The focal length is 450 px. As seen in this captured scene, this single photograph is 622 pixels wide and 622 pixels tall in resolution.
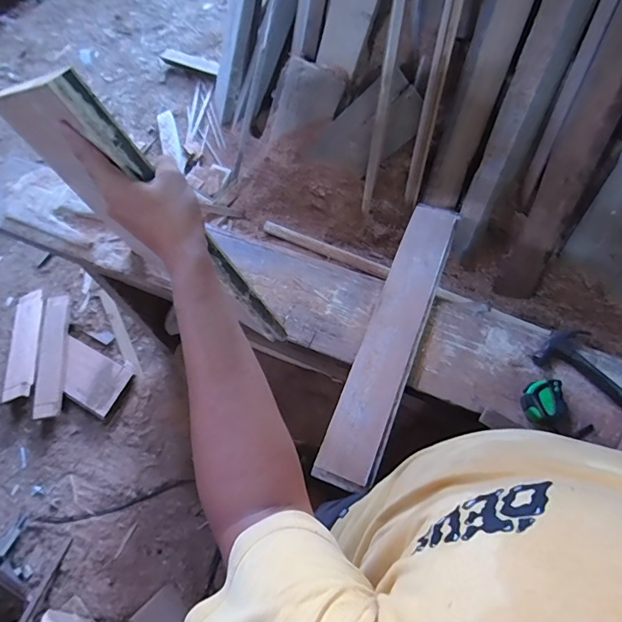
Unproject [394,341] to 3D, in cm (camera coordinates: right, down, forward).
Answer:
(15.7, 5.8, 84.0)

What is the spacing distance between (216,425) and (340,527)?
1.049 ft

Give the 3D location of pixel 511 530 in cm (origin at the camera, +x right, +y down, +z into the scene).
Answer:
(9.3, 10.2, 20.7)

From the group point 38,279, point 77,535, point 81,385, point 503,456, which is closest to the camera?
point 503,456

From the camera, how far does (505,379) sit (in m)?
0.81

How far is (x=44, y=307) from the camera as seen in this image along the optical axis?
5.597 feet

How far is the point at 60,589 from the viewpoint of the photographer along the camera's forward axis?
128.4cm

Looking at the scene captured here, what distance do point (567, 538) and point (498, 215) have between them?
1239 mm

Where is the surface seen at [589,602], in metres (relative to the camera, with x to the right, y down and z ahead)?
(0.102, 0.107, 0.163)

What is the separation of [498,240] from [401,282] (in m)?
0.61

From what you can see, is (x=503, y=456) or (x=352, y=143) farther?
(x=352, y=143)

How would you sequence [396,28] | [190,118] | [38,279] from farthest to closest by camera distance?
[190,118] → [38,279] → [396,28]

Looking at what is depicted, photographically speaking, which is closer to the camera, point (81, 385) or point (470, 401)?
point (470, 401)

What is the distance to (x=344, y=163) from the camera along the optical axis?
56.68 inches

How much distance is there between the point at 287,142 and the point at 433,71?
1.699 feet

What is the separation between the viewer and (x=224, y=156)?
1.82m

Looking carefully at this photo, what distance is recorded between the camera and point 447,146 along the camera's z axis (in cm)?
131.3

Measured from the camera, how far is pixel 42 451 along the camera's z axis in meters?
1.49

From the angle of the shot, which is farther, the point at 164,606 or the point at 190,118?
the point at 190,118

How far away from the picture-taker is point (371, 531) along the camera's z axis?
44.3 cm

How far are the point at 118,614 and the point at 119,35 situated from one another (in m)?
2.64

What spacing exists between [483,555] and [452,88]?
127.8 centimetres

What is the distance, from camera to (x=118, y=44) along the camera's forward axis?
2.37 m
